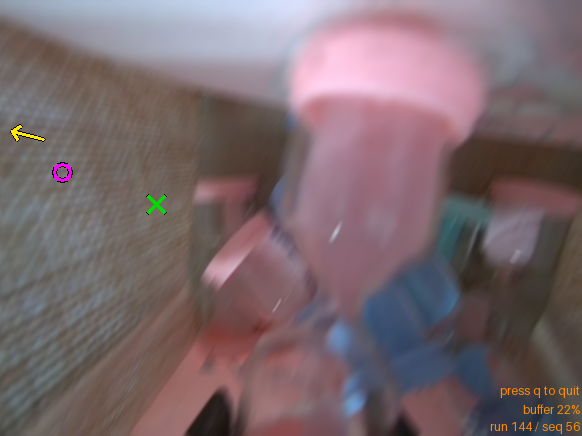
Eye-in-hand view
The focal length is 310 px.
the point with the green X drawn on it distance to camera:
0.15 meters
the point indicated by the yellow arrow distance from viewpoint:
0.08 meters
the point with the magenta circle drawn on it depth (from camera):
0.10 meters
